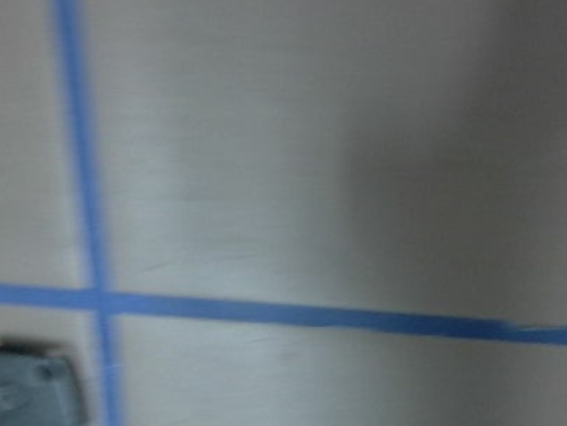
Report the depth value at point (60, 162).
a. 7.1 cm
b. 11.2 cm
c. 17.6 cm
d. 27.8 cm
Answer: d.
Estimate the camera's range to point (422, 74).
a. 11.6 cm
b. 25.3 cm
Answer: b.
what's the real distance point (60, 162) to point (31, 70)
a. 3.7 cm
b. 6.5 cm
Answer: a.
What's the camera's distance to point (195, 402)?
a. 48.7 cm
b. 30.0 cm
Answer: b.
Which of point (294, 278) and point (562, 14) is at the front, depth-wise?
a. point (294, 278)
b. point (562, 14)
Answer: b.
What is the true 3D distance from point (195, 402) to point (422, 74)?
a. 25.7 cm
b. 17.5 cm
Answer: b.
